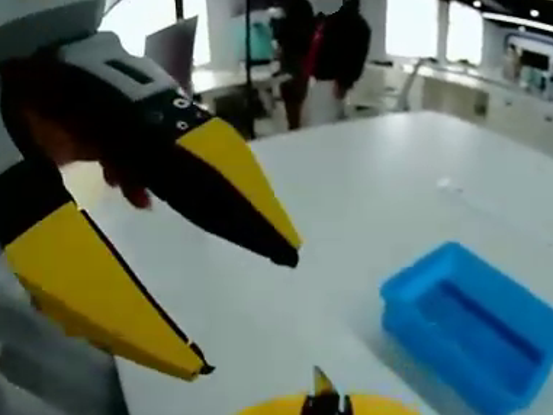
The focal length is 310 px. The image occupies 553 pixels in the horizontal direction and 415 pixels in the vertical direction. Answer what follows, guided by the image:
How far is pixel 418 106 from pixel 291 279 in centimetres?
314.7

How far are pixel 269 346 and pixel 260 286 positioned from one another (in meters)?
0.084

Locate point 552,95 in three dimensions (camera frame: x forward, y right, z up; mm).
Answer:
(3123, 4134, 1964)

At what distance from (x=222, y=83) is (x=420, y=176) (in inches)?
75.47

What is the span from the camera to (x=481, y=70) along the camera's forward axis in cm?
402.5

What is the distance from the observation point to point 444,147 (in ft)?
2.325

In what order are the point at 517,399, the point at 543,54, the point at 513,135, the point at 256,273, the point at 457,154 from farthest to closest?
the point at 543,54, the point at 513,135, the point at 457,154, the point at 256,273, the point at 517,399

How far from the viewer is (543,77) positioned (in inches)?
120.11

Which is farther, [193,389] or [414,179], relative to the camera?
[414,179]

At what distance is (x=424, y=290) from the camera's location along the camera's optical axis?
0.298 metres

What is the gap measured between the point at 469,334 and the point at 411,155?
492 millimetres

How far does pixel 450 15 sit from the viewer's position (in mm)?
4115

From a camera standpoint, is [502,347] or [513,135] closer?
[502,347]

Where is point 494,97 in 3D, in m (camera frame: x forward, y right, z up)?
(1.988, 1.753, 0.987)

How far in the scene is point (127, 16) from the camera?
306.9 centimetres

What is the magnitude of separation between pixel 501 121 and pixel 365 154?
217.8cm

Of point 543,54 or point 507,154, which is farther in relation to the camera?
point 543,54

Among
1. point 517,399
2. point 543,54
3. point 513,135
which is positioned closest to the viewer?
point 517,399

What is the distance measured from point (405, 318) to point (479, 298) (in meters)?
0.113

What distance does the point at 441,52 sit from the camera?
4491 millimetres

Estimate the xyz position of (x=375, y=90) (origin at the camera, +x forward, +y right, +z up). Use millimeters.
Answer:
(3266, 1090, 1382)

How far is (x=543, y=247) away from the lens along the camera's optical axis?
1.133ft

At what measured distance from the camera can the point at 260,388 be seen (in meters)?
0.237
